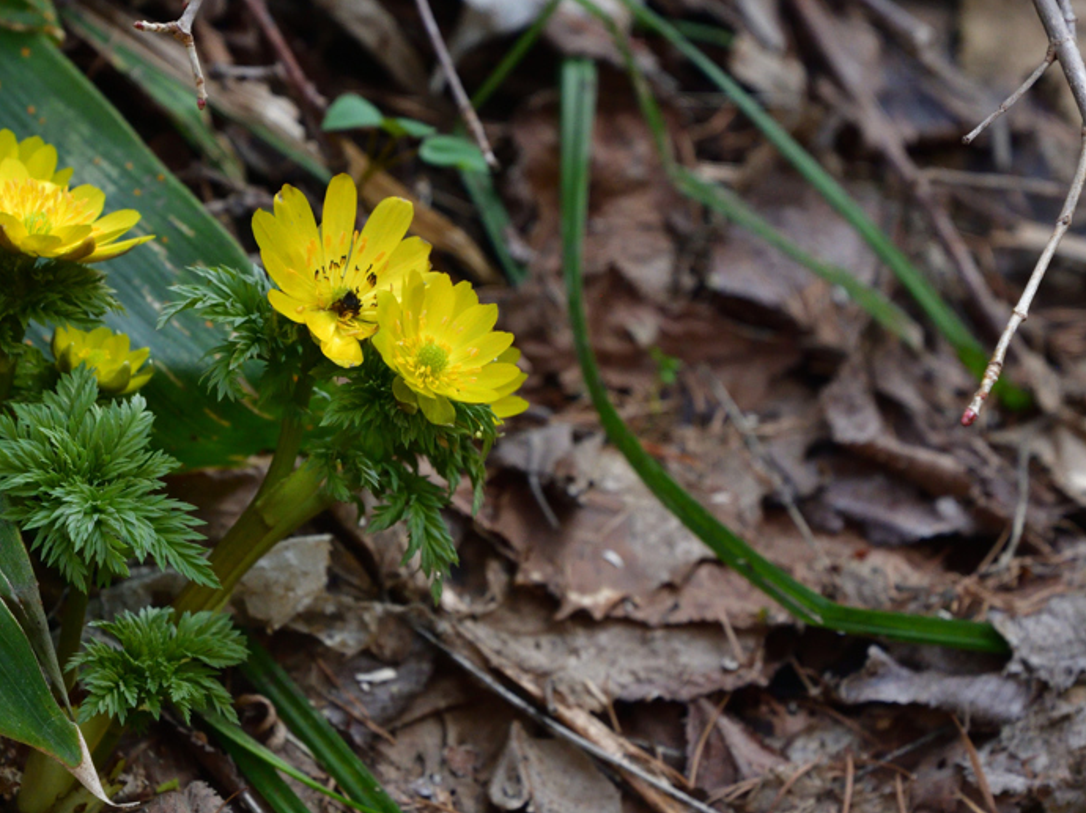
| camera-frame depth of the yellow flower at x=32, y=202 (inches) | 8.8 |
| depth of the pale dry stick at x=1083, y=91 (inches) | 8.7 |
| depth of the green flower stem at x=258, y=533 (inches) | 9.0 |
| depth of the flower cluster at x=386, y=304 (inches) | 8.1 |
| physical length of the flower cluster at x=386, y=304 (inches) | 2.1 |
